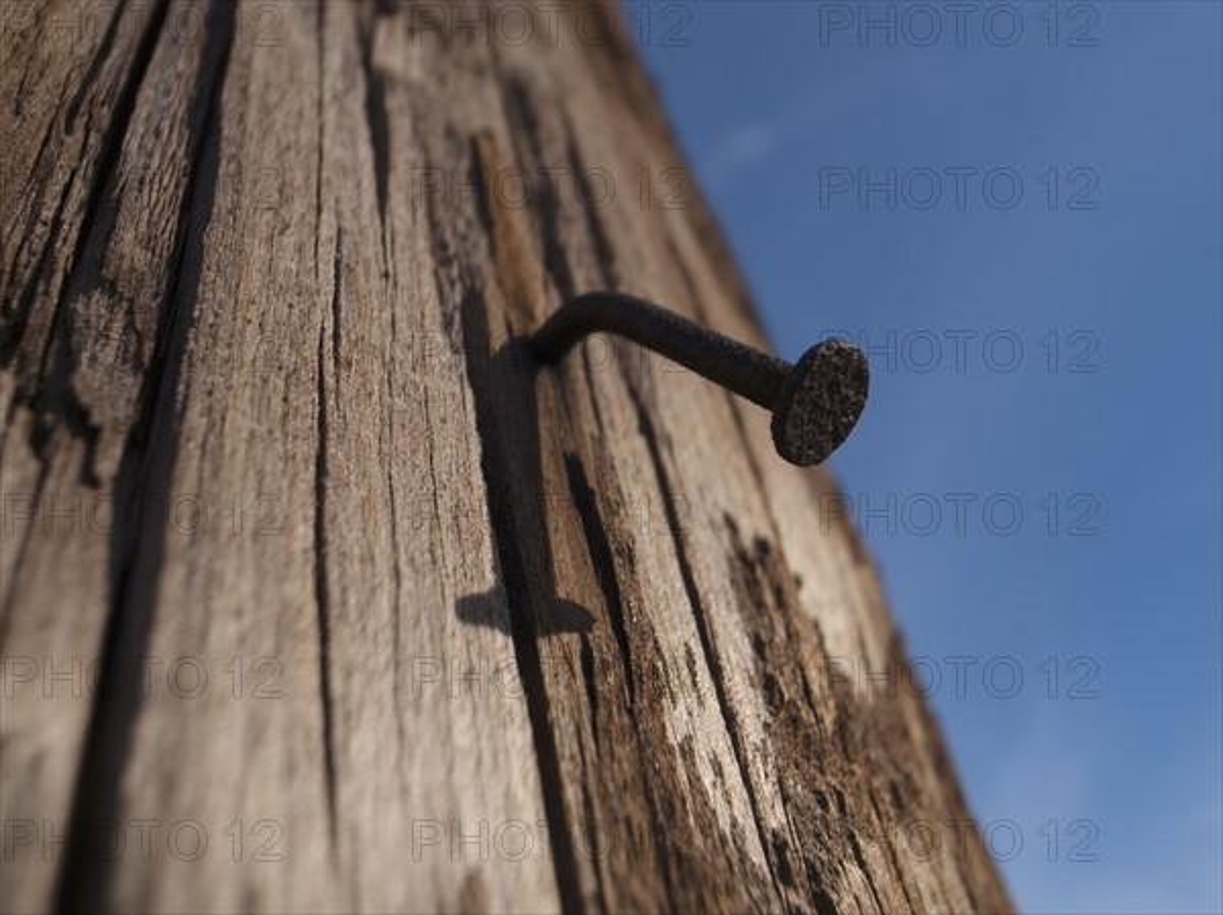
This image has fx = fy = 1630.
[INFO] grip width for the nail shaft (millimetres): 3
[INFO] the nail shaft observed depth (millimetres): 129
